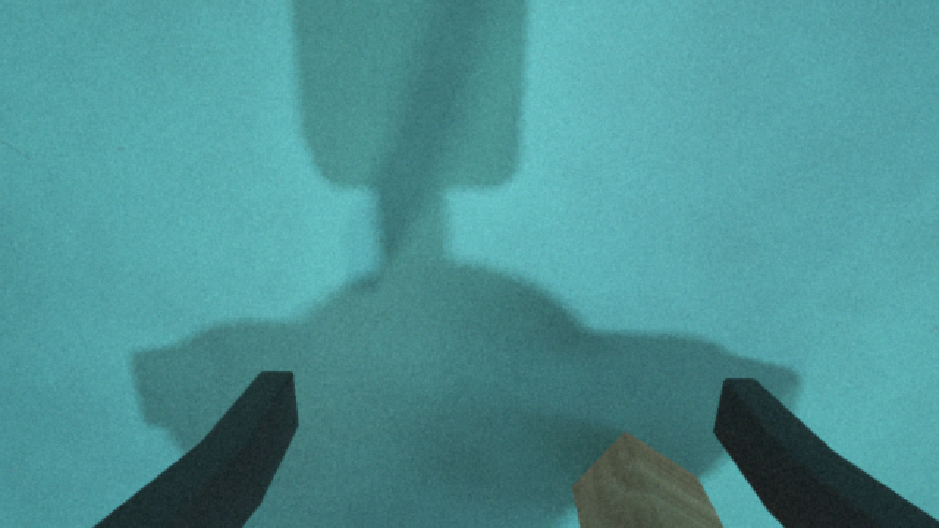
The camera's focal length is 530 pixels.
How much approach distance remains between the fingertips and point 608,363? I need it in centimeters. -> roughly 1.9 centimeters
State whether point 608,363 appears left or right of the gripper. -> right
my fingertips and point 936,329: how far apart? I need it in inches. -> roughly 4.1 inches
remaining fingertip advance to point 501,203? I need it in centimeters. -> roughly 2.1 centimeters
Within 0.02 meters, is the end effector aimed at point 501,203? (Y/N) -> N
